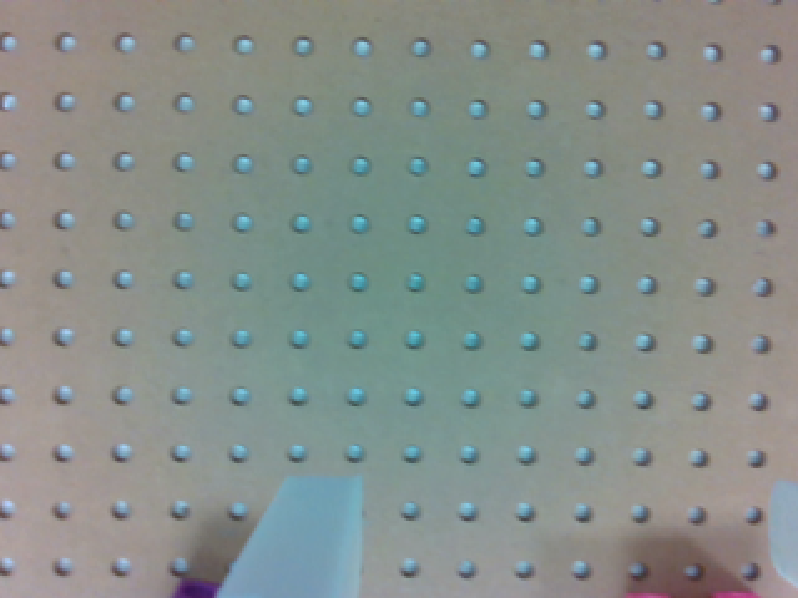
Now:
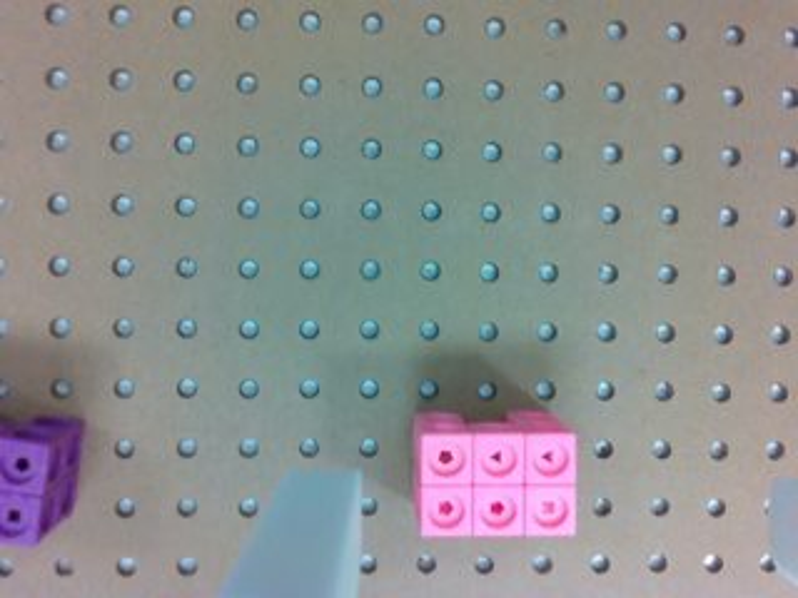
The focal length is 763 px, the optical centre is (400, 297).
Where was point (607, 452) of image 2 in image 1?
out of view
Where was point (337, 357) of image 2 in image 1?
[552, 539]
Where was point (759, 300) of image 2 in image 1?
out of view
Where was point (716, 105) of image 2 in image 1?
out of view
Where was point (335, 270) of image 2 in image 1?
[550, 456]
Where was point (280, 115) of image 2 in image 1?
[500, 311]
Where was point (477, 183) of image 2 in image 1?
[687, 373]
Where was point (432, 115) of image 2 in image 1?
[644, 310]
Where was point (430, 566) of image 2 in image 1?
out of view
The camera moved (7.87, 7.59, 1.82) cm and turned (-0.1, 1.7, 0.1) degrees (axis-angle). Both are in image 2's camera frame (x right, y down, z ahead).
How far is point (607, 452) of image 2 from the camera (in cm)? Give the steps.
Same point in image 1: out of view, so can't triangulate
Depth by eye ~ 31.3 cm
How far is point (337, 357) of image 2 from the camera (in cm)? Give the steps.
Same point in image 1: (552, 539)
Lens distortion: small
Corrected for the turn = (552, 539) rotated by (0.1, -1.7, -0.1) degrees = (529, 536)
Shift in x = 529 - 337 = 192 px
Pixels from centre = 529 - 400 = 129 px
Depth = (focal length * move right - pixels from centre * move ahead) / shift = (763 * 7.87 - 129 * 1.82) / 192 = (6004.81 - 234.78) / 192 = 5770.03 / 192 = 30.1 cm
